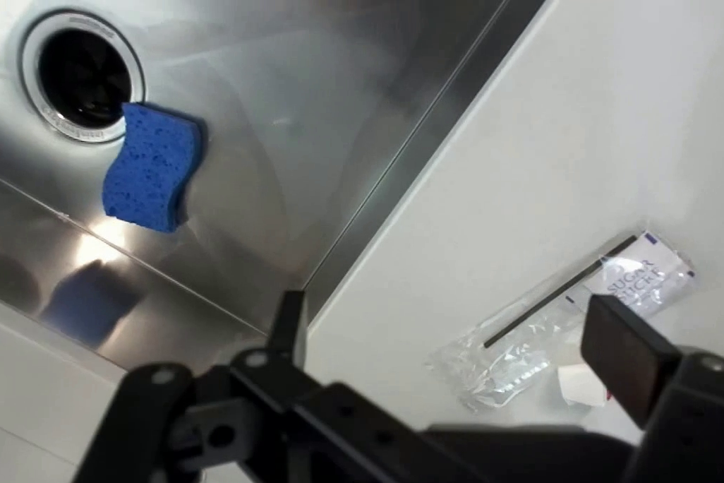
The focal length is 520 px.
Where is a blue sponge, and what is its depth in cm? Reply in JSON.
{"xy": [152, 166], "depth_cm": 48.7}
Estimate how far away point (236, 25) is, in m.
0.439
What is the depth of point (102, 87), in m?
0.478
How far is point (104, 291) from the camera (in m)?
0.503
